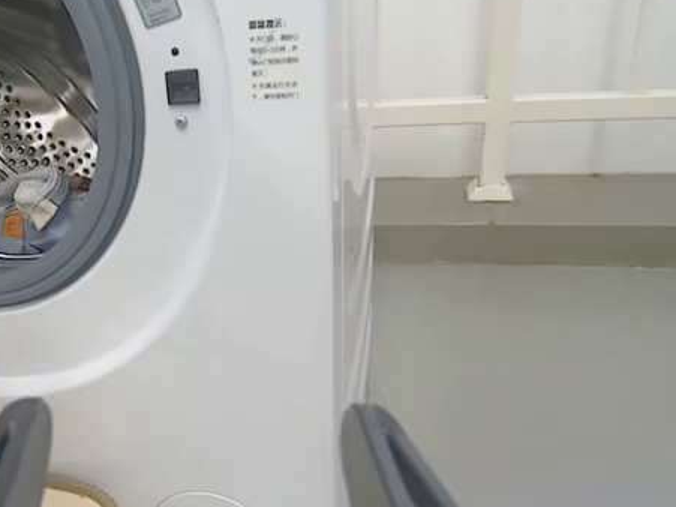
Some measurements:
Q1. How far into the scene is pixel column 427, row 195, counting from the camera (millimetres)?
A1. ~1288 millimetres

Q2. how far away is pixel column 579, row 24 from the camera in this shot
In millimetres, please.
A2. ~1223 millimetres

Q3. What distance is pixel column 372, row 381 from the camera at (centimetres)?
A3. ~95.0 centimetres

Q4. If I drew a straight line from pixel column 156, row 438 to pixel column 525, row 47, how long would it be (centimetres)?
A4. ~91.2 centimetres

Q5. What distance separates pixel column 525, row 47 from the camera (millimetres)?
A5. ~1233 millimetres

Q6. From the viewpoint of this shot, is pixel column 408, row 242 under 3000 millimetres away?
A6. yes

